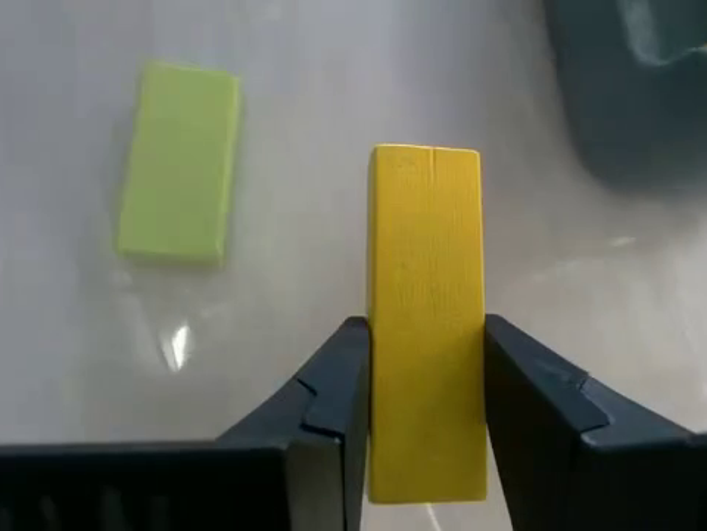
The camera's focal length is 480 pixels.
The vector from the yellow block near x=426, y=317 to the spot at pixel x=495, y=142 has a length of 11.1 centimetres.
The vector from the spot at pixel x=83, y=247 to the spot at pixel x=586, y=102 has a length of 17.6 centimetres.
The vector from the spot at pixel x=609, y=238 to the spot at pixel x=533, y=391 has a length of 14.4 centimetres.
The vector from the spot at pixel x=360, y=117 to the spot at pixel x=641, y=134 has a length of 9.5 centimetres.
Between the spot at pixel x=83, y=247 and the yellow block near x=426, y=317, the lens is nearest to the yellow block near x=426, y=317.
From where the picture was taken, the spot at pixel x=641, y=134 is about 14.6 centimetres away.
